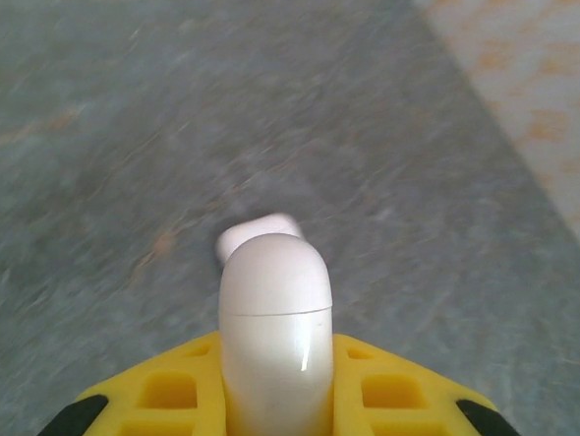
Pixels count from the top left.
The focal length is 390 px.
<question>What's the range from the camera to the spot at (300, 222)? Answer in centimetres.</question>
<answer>I'd say 30.0 centimetres.</answer>
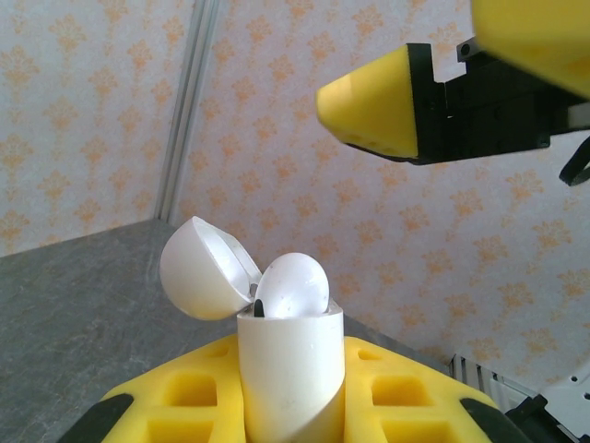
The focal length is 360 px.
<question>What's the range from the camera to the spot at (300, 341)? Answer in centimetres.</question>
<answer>I'd say 6.2 centimetres.</answer>
